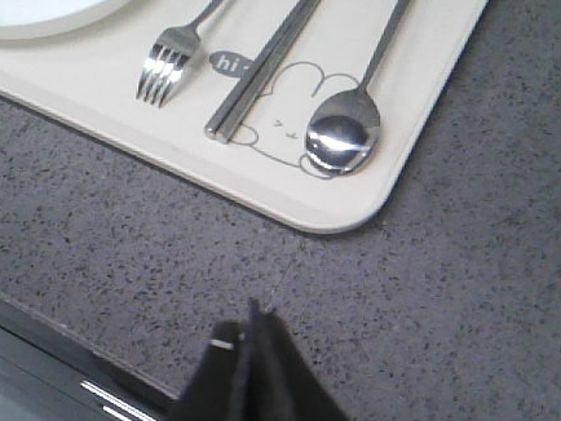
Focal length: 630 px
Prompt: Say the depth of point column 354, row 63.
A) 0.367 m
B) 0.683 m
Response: A)

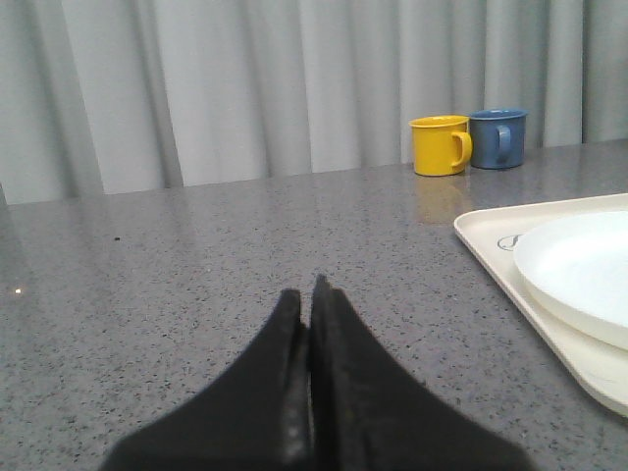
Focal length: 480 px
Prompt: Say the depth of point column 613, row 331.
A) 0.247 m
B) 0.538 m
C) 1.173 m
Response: A)

